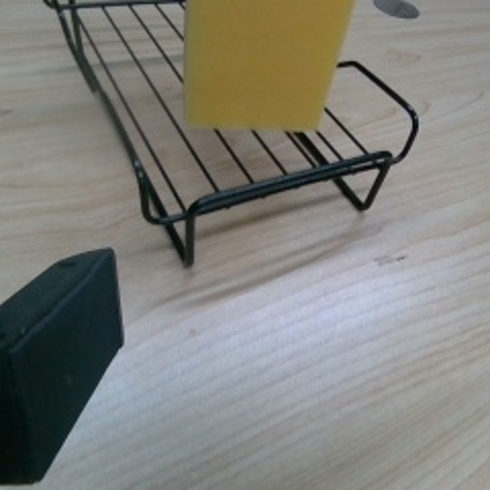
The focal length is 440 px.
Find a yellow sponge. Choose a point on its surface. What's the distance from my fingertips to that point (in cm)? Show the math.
Where the fingertips would meet: at (303, 274), depth ≈ 11.4 cm
Yellow sponge: at (260, 43), depth ≈ 19.1 cm
Forward = object depth - fingertip depth = 19.1 - 11.4 = 7.7 cm
Right of the fingertips ≈ -1.2 cm
Down from the fingertips ≈ -9.5 cm
Total distance = sqrt(forward^2 + right^2 + down^2) = sqrt(7.7^2 + (-1.2)^2 + (-9.5)^2) = 12.3 cm
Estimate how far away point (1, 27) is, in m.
0.309
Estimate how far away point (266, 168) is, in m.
0.264
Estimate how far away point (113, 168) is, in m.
0.241
